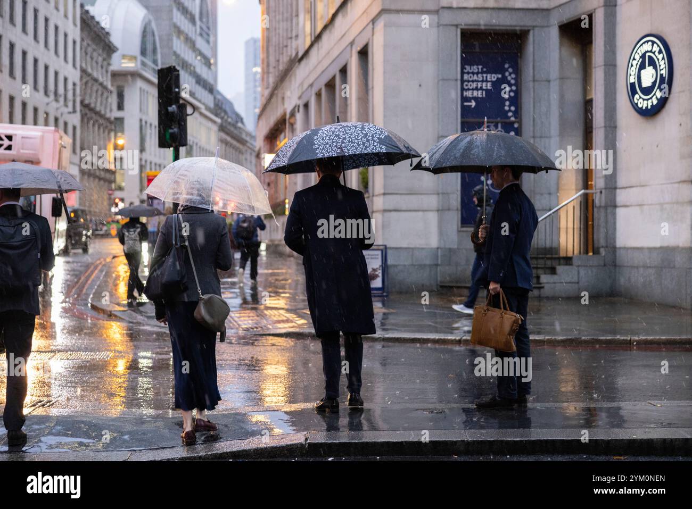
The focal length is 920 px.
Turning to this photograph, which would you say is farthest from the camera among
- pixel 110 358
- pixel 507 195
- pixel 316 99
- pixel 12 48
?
pixel 12 48

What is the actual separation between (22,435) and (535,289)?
12.6 metres

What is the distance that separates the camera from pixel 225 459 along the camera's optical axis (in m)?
5.91

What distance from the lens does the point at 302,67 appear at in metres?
33.4

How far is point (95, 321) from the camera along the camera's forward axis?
47.5 ft

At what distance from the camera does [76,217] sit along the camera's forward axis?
42.2 meters

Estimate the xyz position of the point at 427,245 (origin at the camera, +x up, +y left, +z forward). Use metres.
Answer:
(0.19, -1.71, 19.30)

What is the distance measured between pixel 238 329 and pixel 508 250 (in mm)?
6750

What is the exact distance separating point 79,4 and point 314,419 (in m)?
73.6

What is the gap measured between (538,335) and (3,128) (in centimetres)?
1207

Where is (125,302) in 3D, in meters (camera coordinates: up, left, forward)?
(-0.89, 4.08, 16.98)

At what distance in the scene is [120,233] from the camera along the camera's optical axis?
1653cm

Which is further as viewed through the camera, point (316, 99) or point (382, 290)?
point (316, 99)

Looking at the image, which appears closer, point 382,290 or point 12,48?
point 382,290

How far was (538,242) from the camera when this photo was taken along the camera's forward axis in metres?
19.0

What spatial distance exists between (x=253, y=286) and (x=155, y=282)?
47.4 feet

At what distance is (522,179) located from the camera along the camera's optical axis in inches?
770

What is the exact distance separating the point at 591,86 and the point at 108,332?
11.4 m

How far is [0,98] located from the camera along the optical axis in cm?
5269

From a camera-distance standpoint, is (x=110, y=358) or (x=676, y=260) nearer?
(x=110, y=358)

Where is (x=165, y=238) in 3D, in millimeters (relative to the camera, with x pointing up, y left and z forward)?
(109, 1232, 6273)

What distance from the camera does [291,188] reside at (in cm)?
3759

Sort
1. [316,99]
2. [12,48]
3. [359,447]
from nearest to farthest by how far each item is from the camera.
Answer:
[359,447]
[316,99]
[12,48]
